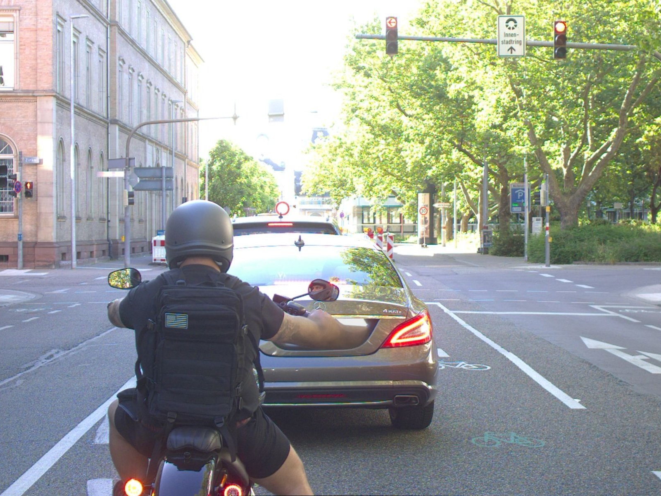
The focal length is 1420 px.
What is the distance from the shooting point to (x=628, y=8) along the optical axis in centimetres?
5586

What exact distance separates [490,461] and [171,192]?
226ft

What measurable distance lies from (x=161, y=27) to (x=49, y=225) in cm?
2674

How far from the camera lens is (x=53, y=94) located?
48236 mm

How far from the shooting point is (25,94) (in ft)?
158

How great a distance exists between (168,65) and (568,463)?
67285 mm

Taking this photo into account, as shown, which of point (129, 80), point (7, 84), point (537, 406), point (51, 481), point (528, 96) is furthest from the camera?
point (129, 80)

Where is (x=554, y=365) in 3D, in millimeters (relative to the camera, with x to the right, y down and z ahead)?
(2446, 1271, 15477)

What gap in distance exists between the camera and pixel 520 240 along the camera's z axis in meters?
71.4

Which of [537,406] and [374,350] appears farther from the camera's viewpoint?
[537,406]

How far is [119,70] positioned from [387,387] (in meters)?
52.5

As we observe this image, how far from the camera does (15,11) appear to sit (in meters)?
48.3

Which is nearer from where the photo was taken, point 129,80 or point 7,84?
point 7,84

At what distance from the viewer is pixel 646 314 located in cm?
2510

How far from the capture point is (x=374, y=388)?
9221 millimetres

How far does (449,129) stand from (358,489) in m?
64.6

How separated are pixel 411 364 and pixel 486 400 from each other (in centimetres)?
307

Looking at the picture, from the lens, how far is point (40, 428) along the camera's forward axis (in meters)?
10.8

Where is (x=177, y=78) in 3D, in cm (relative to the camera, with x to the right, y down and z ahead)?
(-862, -949, 7970)

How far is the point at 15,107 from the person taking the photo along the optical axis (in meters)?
48.3

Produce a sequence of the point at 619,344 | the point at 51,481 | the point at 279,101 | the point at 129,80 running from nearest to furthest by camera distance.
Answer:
the point at 51,481
the point at 619,344
the point at 279,101
the point at 129,80

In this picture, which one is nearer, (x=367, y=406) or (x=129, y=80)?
(x=367, y=406)

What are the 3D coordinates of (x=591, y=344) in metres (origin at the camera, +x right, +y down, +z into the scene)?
(3.40, 1.25, 18.47)
